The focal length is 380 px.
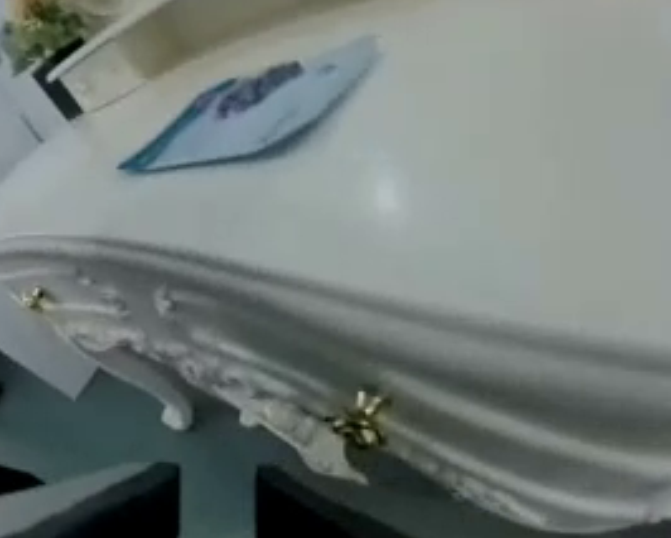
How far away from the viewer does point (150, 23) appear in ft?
1.377

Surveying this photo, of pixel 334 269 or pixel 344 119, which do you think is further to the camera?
pixel 344 119

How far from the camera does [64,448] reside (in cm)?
102.4

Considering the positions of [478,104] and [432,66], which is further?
[432,66]

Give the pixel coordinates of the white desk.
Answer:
(624, 137)

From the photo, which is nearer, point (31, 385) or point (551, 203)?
point (551, 203)

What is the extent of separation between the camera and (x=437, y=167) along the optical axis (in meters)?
0.135

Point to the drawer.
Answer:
(520,455)

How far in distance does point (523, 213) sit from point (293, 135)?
4.47 inches

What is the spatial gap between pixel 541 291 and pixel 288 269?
72 millimetres

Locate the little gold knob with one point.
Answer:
(364,423)

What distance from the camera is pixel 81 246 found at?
0.197 m

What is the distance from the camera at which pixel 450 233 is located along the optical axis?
4.48 inches

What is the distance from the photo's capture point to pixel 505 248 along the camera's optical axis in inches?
4.10

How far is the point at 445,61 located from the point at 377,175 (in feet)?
0.314

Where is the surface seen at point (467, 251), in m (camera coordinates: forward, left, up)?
(0.108, -0.036, 0.005)

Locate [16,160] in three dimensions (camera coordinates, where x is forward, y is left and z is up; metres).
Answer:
(0.916, 0.996, 0.371)

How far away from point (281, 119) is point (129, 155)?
0.155 m

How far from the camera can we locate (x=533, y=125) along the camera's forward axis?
13.5 cm

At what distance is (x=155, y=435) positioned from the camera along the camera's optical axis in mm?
988
